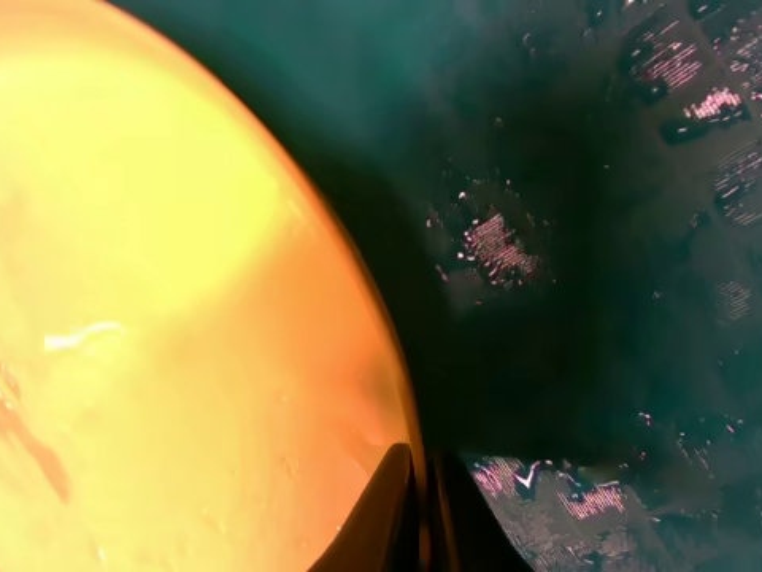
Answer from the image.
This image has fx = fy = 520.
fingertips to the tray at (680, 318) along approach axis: 6 millimeters
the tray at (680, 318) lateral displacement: right: 45 millimeters
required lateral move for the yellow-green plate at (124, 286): left
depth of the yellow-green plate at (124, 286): 105 millimeters
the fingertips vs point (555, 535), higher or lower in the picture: higher
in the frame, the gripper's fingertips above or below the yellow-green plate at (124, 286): below
